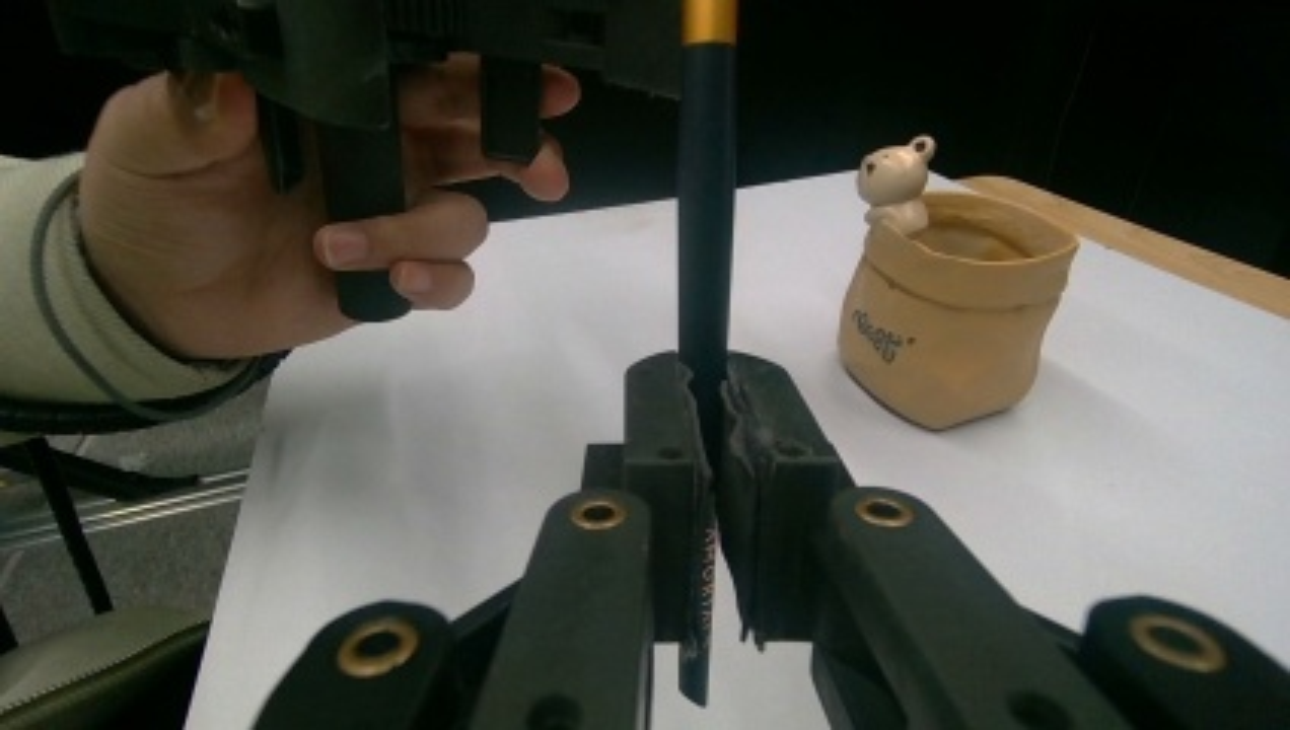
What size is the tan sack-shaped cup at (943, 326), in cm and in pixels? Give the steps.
Real size: about 10.3 cm
Endpoints: (913, 420), (984, 200)
Size in pixels = sqrt((984 - 913)^2 + (420 - 200)^2) = 231 px
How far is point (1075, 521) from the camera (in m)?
0.232
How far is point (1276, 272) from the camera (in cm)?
115.1
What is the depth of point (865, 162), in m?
0.266
